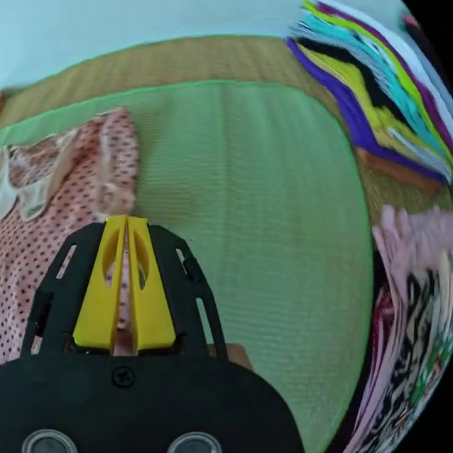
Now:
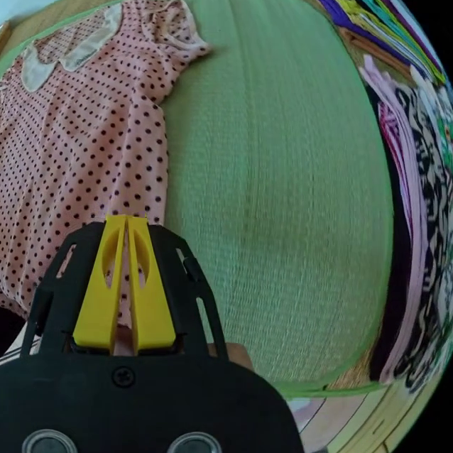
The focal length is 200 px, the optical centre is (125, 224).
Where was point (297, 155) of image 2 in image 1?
hidden
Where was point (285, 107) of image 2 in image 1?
[221, 319]
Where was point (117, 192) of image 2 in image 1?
hidden
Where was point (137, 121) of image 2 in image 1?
hidden
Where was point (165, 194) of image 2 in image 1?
hidden
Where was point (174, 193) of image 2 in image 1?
hidden
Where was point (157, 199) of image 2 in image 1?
hidden
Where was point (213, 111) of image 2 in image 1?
hidden
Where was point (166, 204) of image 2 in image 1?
hidden
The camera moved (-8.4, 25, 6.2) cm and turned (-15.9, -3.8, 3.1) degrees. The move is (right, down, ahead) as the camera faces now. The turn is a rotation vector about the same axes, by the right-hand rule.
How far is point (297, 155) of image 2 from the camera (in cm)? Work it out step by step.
Match in image 1: hidden, so can't triangulate
Estimated depth ≈ 21.8 cm
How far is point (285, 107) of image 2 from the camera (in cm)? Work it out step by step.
Match in image 1: (221, 319)
Lens distortion: too large to triangulate
Estimated depth ≈ 22.8 cm
